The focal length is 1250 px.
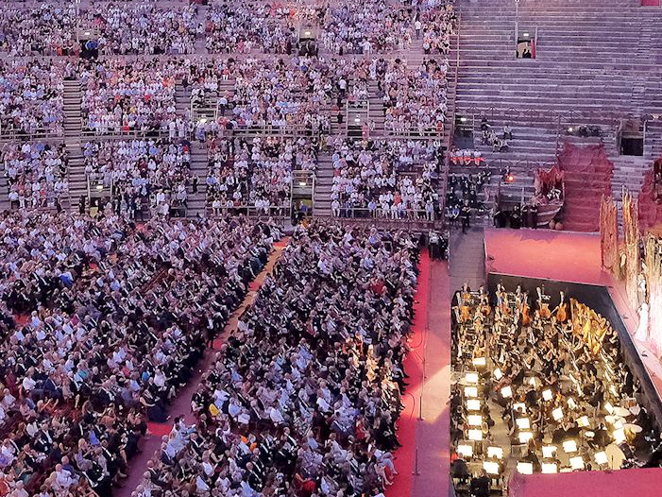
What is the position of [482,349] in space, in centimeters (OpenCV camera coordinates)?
(280, 187, 2329)

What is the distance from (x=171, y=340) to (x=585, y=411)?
23.6 feet

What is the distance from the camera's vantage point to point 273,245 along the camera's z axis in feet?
109

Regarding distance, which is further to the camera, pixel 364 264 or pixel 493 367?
pixel 364 264

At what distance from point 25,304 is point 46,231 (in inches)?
208

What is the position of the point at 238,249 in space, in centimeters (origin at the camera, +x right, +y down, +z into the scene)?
(-222, 4, 2987)

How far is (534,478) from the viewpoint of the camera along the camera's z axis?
54.4ft

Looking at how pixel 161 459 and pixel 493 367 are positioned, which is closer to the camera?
pixel 161 459

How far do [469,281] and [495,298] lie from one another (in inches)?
71.6

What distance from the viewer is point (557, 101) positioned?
42445 mm

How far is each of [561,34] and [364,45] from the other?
7228 millimetres

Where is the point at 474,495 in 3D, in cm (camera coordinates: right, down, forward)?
(203, 350, 1770)

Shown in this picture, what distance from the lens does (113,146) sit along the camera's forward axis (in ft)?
132

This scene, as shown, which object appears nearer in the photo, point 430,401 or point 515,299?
point 430,401

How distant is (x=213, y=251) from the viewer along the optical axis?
29392mm

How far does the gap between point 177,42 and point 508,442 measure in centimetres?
3035

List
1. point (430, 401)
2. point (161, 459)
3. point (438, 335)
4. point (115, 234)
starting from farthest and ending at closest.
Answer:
point (115, 234)
point (438, 335)
point (430, 401)
point (161, 459)

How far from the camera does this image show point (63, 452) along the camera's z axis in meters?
16.7

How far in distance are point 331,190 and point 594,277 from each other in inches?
462

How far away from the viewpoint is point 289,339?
22.2 meters

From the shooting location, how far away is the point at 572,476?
54.4 ft

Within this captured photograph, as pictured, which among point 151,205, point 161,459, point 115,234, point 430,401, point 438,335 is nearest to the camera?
point 161,459

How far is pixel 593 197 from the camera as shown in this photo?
3698cm
